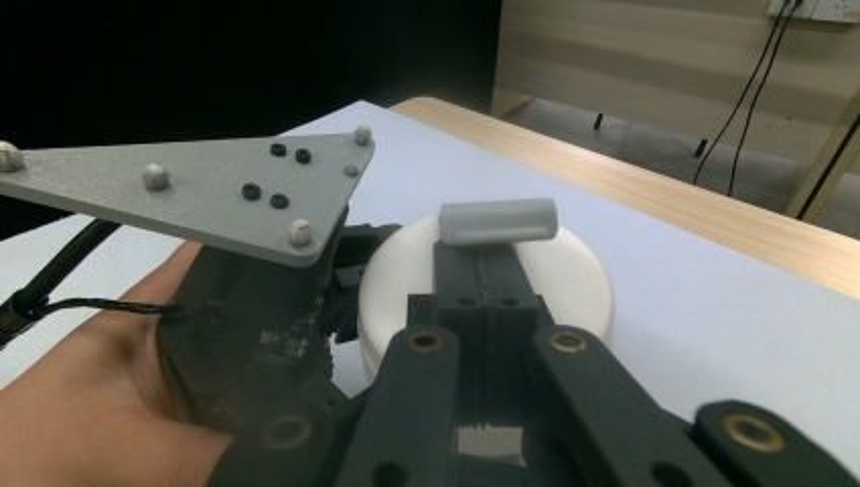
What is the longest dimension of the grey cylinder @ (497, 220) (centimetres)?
2.7
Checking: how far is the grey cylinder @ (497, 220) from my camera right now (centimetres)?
9.9
